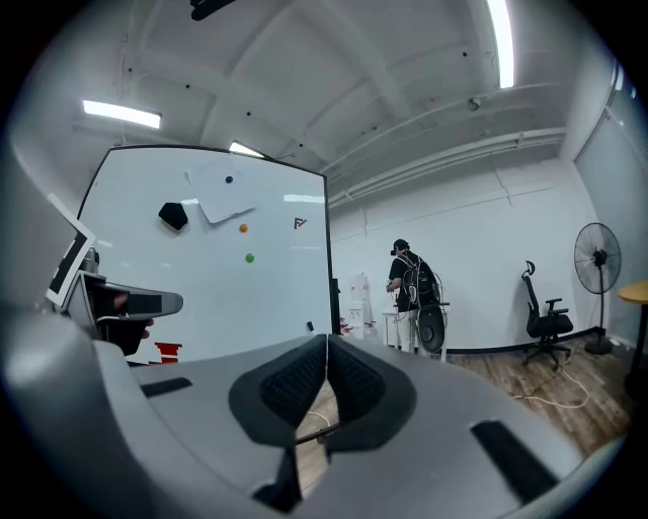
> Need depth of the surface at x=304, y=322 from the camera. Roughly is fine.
2 feet
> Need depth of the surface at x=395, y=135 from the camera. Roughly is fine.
7 feet
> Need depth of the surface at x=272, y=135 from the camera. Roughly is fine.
8 feet
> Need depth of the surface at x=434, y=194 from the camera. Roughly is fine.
7 feet
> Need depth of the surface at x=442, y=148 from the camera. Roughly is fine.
6 feet
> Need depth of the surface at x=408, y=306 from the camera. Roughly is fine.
5 feet
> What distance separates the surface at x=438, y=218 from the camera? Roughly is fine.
7 feet
